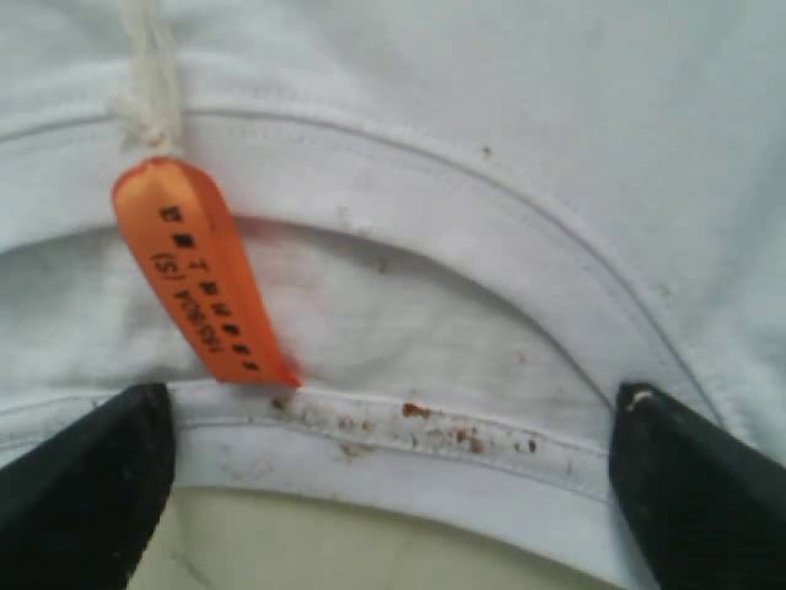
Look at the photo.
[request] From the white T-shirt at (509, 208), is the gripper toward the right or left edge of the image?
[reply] Left.
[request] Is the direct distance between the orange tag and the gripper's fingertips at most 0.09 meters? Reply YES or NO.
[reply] YES.
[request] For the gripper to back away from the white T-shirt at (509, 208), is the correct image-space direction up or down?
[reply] Down.
